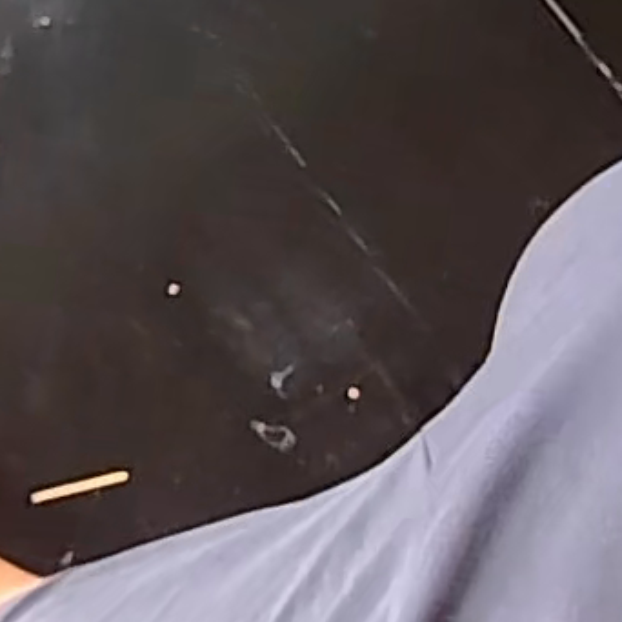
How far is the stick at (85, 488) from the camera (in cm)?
53.3
